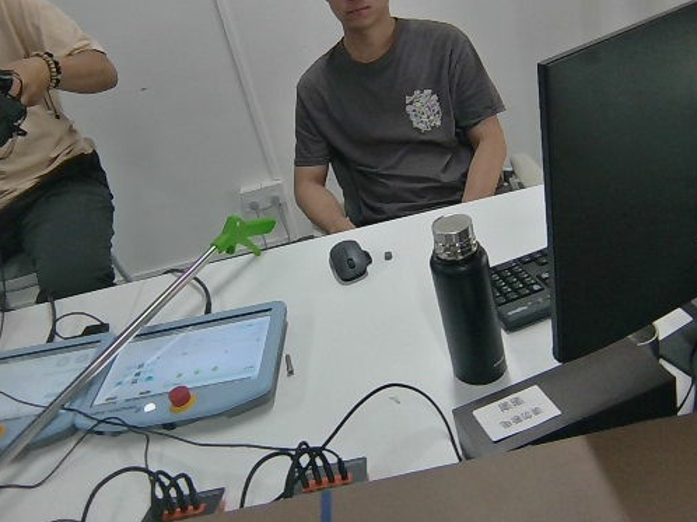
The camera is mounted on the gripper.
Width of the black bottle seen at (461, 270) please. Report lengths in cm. Around 6.4 centimeters, I'd say.
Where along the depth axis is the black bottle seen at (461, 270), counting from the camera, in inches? The black bottle seen at (461, 270) sits about 29.7 inches away.
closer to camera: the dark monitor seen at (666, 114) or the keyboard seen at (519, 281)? Pretty sure it's the dark monitor.
